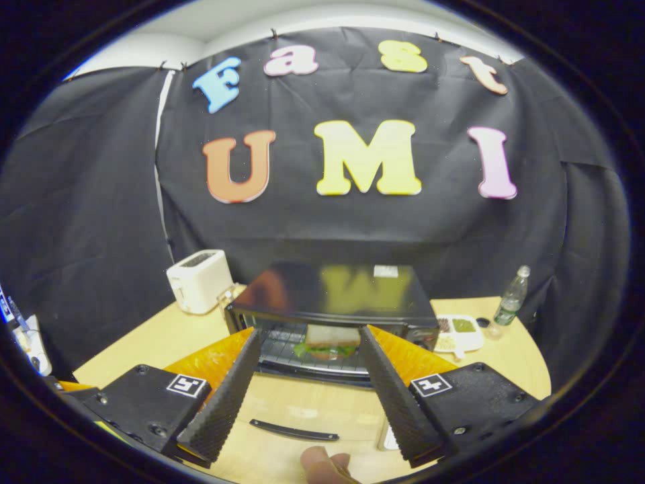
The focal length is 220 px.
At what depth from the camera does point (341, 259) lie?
74.7 centimetres

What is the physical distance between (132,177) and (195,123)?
0.394m

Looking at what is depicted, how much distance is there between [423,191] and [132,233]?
1190mm

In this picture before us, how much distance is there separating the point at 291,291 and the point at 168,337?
454mm

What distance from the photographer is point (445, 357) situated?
0.375m

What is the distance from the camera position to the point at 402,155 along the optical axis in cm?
62.6

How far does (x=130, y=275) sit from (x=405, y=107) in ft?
4.532

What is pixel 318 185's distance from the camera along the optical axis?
0.696 meters

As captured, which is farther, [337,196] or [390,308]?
[337,196]

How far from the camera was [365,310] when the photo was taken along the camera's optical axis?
332 millimetres

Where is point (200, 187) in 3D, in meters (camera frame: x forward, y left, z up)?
(0.759, 0.491, 0.258)

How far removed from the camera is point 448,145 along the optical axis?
1.894 feet

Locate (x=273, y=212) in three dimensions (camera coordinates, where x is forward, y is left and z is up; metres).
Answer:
(0.739, 0.169, 0.119)

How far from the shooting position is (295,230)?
0.745 metres

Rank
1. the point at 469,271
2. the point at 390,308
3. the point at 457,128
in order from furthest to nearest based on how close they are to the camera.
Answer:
the point at 469,271 → the point at 457,128 → the point at 390,308

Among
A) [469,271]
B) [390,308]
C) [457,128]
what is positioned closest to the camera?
[390,308]

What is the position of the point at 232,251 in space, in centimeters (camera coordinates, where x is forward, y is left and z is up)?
(80.7, 35.4, -4.0)

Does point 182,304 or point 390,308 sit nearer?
point 390,308

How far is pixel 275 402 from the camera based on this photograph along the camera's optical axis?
0.979 ft

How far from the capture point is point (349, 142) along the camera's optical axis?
25.16 inches

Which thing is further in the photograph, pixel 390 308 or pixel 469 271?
pixel 469 271

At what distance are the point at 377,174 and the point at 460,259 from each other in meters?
0.456

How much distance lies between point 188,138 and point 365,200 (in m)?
0.795
